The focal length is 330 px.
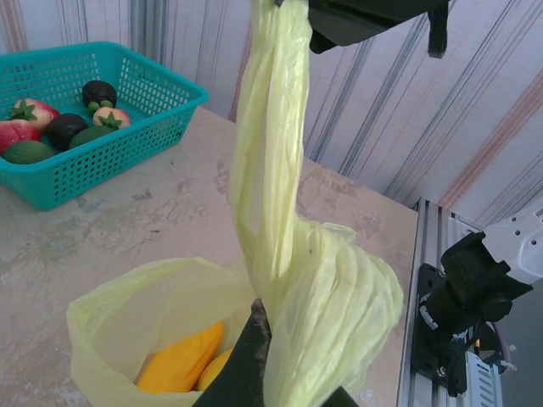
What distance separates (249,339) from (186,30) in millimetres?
811

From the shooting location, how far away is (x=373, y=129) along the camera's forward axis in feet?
2.291

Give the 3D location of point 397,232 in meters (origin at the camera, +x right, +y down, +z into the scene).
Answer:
(0.243, 0.059, 0.619)

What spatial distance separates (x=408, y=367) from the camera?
1.378ft

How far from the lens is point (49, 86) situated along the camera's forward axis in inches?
22.68

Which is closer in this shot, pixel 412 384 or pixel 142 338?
pixel 142 338

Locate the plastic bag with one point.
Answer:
(339, 297)

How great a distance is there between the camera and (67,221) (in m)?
0.443

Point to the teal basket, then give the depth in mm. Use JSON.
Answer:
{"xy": [126, 147], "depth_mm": 493}

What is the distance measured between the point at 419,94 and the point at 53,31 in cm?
68.6

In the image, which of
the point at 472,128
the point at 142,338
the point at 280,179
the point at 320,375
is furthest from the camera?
the point at 472,128

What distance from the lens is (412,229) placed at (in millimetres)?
639

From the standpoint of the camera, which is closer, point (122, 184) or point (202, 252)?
point (202, 252)

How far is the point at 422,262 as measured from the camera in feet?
1.888

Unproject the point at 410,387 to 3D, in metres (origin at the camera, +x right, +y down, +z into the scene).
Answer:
(0.174, 0.228, 0.401)

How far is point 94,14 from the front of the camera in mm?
649

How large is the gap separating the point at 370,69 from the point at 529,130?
303 mm

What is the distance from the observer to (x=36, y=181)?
1.262ft

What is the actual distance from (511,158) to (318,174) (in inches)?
14.32
